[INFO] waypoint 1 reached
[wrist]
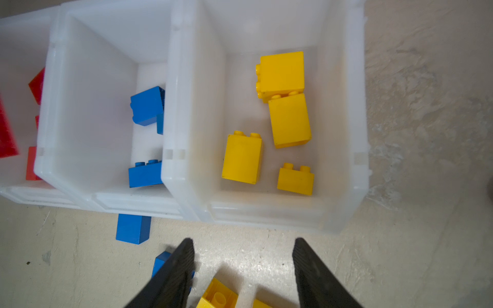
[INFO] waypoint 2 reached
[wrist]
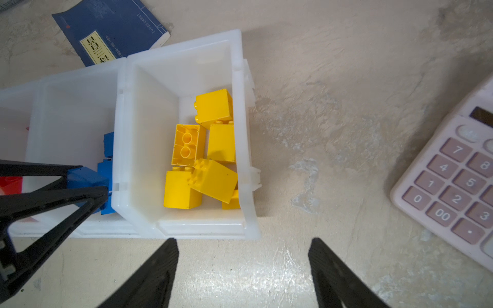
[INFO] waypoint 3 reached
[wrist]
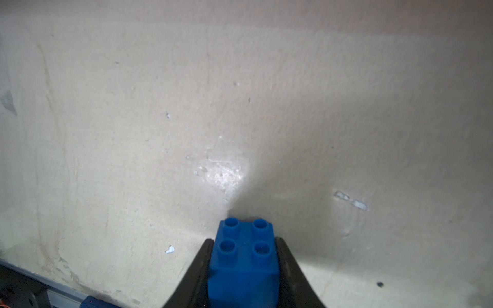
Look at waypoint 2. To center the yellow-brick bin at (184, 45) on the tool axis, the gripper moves 54mm left and 98mm up.
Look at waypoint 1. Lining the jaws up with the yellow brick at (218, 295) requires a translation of 24mm left and 108mm down.
